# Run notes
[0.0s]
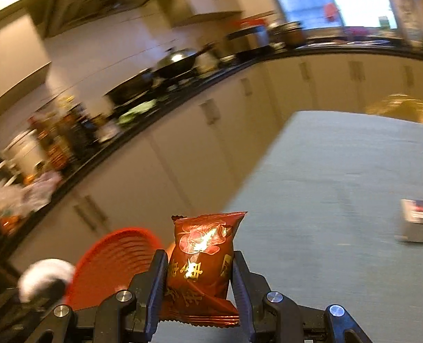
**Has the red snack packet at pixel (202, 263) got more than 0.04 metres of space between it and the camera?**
yes

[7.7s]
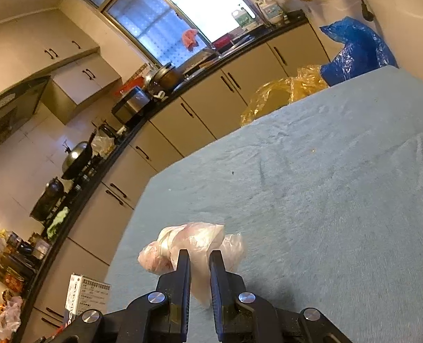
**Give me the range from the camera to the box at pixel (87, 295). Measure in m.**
The box at pixel (87, 295) sits about 0.144 metres away.

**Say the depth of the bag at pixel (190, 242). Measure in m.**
Maybe 0.134 metres.

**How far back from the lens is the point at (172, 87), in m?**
It's 1.778 metres away.

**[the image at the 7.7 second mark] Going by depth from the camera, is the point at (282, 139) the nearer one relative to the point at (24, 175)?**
yes

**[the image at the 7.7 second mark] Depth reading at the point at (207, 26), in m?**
1.659 metres.

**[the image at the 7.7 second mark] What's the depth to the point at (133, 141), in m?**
Estimated at 1.429 metres.

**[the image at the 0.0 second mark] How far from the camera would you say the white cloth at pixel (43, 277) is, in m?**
It's roughly 0.122 metres from the lens.

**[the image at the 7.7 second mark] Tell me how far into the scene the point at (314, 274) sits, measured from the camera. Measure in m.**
It's about 0.158 metres away.

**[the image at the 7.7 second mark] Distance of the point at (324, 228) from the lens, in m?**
About 0.186 metres from the camera.

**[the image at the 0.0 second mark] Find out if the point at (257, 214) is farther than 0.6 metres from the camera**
no

